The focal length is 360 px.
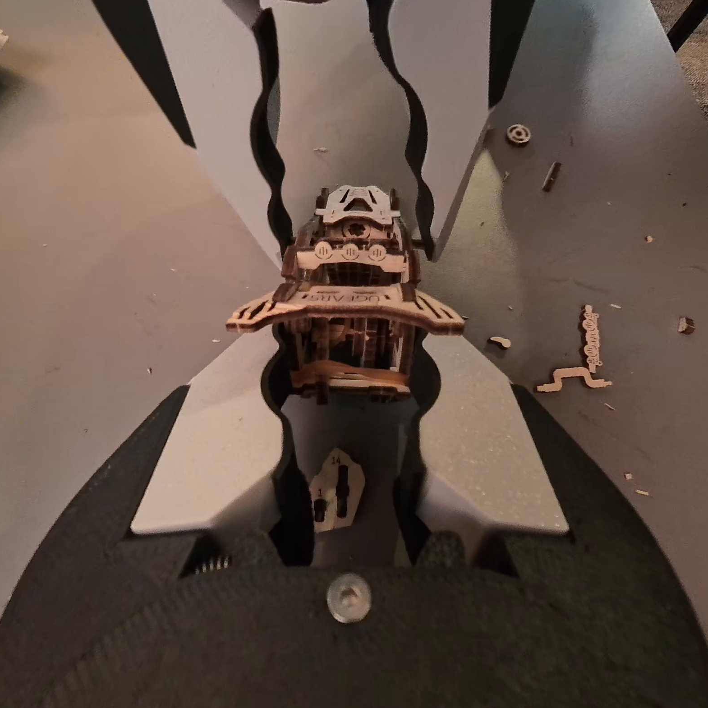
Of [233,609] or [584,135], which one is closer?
[233,609]

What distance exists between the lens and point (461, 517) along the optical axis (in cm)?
6.5

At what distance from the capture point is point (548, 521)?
63 mm

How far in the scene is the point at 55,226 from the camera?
0.576ft

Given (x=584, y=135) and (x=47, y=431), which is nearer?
(x=47, y=431)

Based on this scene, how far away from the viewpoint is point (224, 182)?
4.75 inches

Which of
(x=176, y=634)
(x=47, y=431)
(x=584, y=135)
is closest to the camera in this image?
(x=176, y=634)

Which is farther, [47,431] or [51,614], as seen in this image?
[47,431]

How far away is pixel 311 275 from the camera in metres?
0.125

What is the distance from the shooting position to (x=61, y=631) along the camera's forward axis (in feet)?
0.164

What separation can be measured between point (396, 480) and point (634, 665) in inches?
4.02

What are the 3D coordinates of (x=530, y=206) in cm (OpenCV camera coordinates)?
(9.2, -7.8, 18.8)

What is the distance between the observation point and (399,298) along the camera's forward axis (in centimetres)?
9.6

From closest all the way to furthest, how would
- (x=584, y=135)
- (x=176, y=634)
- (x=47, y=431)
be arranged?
(x=176, y=634) < (x=47, y=431) < (x=584, y=135)

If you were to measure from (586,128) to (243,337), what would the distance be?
0.228 m

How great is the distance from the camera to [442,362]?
0.100 m

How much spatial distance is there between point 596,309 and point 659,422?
2.18 inches

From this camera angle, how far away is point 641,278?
0.178 m

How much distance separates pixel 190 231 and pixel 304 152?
0.245ft

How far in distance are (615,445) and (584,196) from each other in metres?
0.128

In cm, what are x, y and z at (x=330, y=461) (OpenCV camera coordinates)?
(-0.9, 4.2, 14.6)

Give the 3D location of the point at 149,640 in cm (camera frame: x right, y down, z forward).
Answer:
(-2.5, 3.5, 4.6)

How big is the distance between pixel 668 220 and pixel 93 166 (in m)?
0.301
